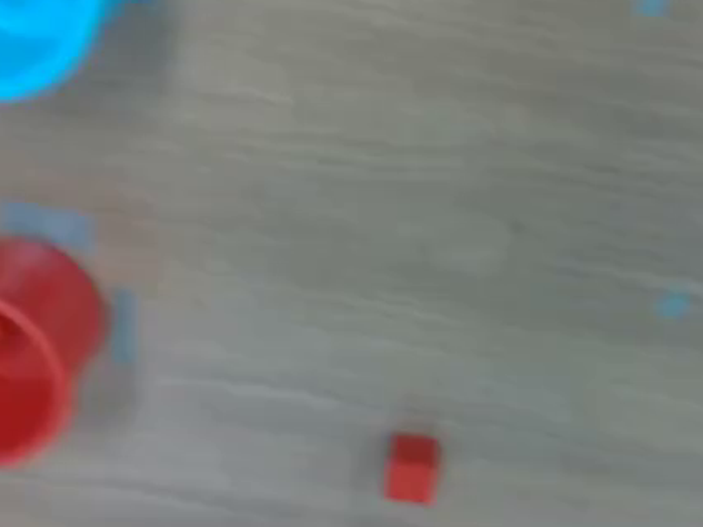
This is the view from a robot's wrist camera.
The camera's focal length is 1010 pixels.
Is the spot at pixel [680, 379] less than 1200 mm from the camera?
Yep.
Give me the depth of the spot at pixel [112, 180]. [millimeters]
488 mm.
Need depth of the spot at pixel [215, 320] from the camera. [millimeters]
515 mm.
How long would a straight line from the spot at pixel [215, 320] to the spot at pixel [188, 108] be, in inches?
4.3 in.
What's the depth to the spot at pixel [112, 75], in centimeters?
46.6 cm.
